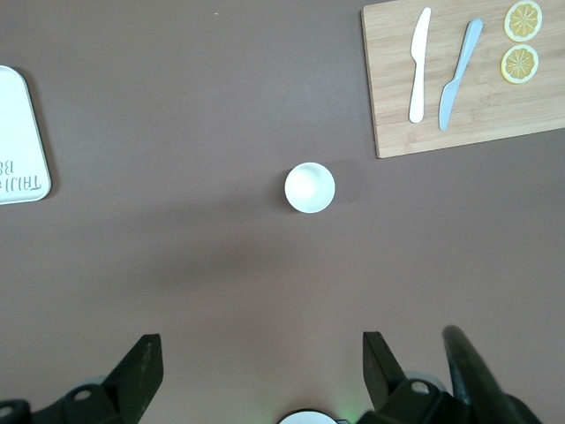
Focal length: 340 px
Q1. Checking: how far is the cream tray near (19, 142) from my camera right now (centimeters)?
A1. 57.3 centimeters

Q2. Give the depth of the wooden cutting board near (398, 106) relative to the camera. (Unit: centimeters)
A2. 55.8 centimeters

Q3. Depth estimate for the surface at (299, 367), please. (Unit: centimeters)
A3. 66.9 centimeters

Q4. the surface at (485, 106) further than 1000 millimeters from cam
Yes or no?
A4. no

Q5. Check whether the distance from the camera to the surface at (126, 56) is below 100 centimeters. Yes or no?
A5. yes

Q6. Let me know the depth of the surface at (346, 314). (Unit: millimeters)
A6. 648 millimeters

